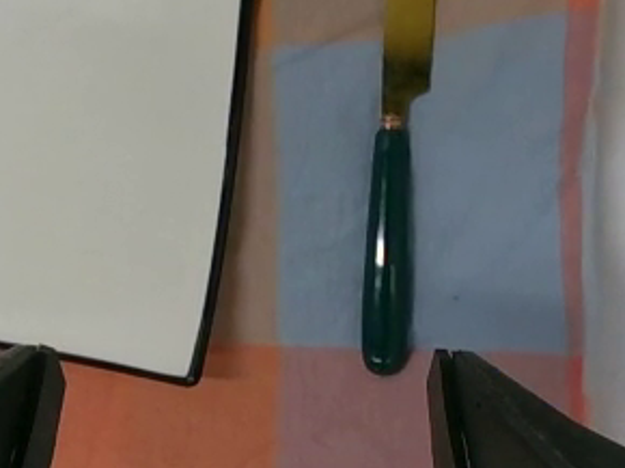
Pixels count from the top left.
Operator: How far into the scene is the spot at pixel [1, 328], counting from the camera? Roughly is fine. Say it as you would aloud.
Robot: twelve inches
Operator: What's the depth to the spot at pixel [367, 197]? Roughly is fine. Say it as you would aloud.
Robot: eleven inches
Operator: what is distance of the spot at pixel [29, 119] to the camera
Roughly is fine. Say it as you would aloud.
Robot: twelve inches
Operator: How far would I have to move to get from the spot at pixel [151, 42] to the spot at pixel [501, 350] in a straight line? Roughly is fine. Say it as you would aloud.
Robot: six inches
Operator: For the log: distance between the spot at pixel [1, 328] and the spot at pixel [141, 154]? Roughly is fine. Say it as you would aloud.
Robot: three inches
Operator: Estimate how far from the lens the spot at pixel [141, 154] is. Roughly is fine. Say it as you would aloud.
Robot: twelve inches
